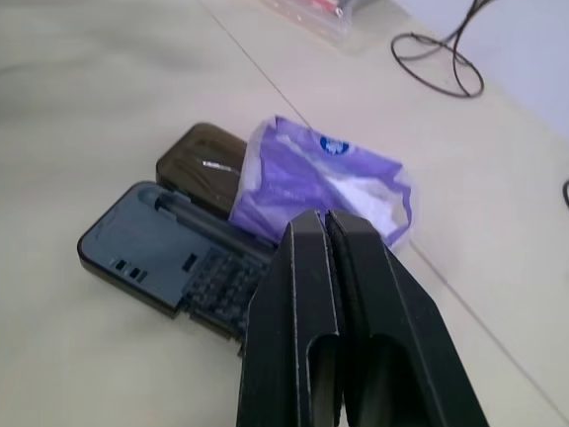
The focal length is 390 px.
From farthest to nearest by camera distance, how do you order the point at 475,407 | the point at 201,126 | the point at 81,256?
the point at 201,126, the point at 81,256, the point at 475,407

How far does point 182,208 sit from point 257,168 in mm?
61

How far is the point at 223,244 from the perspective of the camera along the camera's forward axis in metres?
0.267

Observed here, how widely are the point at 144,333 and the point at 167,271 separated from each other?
1.54 inches

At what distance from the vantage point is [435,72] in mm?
607

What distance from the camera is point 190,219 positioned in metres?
0.273

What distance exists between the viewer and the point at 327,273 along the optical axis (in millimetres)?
69

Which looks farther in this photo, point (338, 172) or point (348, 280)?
point (338, 172)

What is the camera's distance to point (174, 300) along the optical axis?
23.4cm

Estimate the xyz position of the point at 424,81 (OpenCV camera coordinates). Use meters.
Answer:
(0.206, -0.195, 0.577)

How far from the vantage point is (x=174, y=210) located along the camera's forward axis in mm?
275

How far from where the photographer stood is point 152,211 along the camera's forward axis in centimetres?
27.0

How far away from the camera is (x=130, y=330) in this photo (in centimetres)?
22.9

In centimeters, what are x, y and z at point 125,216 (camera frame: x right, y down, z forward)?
(-10.7, 0.2, 25.9)

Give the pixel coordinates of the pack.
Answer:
(319,179)

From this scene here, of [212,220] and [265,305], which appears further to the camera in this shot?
[212,220]

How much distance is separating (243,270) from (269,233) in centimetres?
3.0

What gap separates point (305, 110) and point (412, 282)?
1.260 ft
